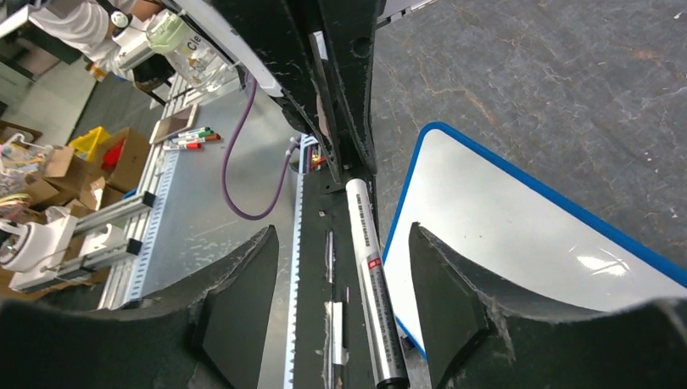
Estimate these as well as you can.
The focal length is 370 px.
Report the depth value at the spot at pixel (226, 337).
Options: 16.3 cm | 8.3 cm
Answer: 8.3 cm
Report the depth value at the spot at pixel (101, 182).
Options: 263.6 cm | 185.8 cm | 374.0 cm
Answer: 263.6 cm
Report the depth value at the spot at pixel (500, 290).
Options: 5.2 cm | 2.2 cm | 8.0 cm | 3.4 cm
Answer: 8.0 cm
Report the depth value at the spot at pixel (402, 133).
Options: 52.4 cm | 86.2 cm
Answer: 52.4 cm
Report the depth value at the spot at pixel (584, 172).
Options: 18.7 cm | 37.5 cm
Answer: 37.5 cm
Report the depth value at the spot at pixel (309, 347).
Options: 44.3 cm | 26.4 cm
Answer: 44.3 cm
